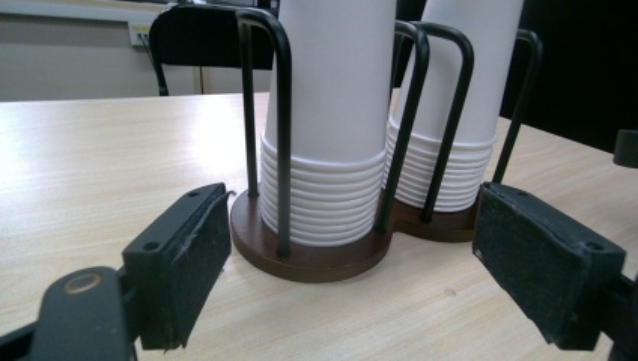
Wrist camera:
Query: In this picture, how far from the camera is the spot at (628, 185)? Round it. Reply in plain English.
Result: About 13 inches.
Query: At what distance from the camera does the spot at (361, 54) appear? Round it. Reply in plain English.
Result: It's about 6 inches away.
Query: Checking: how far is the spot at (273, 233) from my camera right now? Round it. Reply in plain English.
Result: Its depth is about 8 inches.
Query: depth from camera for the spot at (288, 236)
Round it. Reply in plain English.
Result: Looks like 7 inches.
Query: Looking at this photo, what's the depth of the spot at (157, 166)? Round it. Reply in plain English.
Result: It's roughly 11 inches from the lens.
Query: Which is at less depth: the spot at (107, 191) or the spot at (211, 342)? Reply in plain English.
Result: The spot at (211, 342) is nearer the lens.
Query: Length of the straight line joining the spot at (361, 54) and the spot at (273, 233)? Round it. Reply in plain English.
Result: It comes to 4 inches.
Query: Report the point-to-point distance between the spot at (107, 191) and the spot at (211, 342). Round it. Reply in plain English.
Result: About 6 inches, straight-line.
